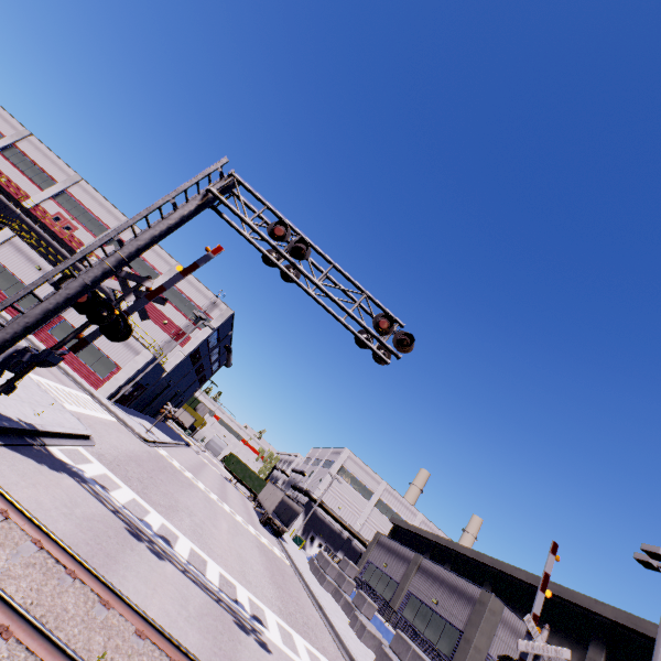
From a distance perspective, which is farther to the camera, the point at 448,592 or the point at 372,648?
the point at 448,592

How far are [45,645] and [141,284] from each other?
7989mm

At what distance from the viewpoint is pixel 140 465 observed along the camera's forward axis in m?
19.1

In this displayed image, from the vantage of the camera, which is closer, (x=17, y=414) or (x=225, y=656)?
(x=225, y=656)

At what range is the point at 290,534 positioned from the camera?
5030 cm

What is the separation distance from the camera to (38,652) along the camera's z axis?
4378 mm

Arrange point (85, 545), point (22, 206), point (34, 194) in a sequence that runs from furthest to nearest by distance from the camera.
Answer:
1. point (34, 194)
2. point (22, 206)
3. point (85, 545)

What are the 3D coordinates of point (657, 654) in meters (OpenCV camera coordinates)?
(10.85, 10.75, 11.58)

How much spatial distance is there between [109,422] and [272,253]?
1874 cm

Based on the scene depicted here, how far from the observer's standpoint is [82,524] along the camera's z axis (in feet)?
28.3

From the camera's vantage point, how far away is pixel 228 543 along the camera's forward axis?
61.5ft

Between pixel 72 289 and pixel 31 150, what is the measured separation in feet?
159

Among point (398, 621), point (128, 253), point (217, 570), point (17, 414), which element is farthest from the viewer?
point (398, 621)

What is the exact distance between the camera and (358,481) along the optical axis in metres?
57.0

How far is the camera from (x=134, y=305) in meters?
10.7

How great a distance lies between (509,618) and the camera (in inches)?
797

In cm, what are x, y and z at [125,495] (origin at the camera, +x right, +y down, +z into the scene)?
(-733, 588, 1292)

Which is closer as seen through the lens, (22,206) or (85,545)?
(85,545)

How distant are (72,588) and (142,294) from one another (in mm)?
7501

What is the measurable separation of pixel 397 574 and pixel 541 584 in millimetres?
20612

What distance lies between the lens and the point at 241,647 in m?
9.37

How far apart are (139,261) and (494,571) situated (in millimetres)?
48346

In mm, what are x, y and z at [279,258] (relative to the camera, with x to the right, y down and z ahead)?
(-1712, -2453, 11949)
